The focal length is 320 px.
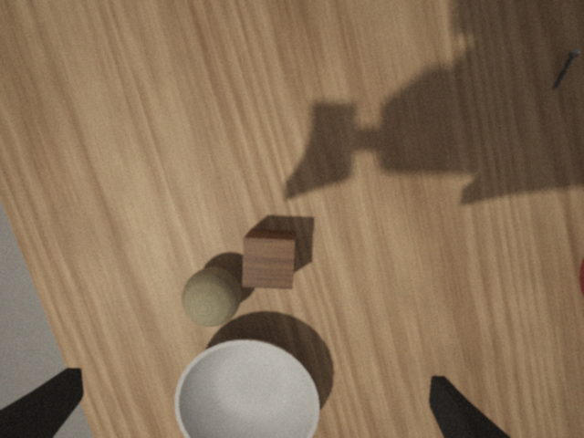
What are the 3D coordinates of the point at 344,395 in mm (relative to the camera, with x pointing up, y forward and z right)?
(-139, 251, 41)

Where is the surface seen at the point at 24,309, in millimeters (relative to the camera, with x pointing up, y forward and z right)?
(-306, 1077, -902)

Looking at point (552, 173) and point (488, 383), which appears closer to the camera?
point (552, 173)

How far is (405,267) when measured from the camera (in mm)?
234

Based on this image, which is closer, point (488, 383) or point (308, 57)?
point (308, 57)

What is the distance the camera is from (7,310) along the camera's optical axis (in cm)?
107.9

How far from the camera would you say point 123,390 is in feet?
0.839

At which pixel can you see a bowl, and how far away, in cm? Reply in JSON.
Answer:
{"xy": [246, 393], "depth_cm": 24.9}

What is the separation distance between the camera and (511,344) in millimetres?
241

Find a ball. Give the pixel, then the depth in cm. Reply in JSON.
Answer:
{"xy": [211, 297], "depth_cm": 20.2}

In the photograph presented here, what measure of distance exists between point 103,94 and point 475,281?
0.974 ft

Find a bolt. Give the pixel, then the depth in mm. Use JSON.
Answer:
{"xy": [571, 56], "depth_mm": 207}

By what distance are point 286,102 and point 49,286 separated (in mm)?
225

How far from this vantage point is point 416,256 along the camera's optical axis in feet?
0.765

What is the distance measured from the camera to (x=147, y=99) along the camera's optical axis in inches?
8.72

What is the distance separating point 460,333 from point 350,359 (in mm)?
84

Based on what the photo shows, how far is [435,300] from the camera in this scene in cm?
23.8

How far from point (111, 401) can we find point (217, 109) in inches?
9.62

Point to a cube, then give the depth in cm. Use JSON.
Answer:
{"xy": [268, 258], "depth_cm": 20.3}

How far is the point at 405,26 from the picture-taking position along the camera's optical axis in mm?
210
